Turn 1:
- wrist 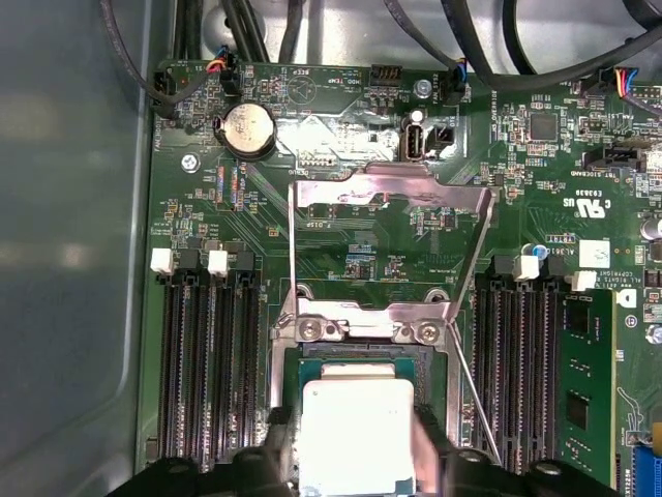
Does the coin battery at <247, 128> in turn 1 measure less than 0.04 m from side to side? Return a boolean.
True
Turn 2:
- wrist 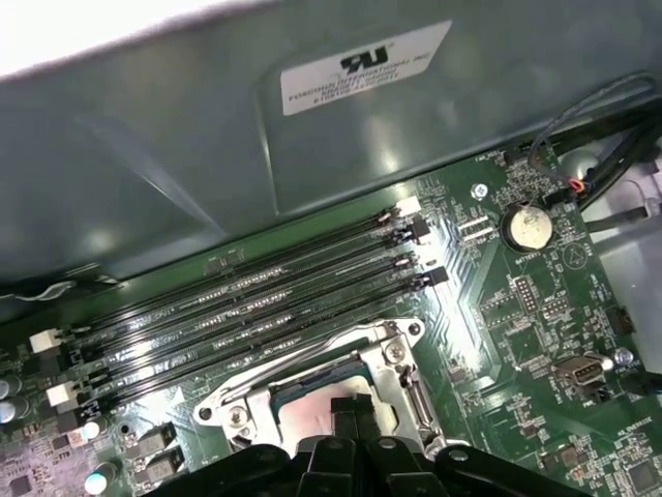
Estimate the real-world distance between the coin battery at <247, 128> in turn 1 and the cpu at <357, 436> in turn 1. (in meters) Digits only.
0.126
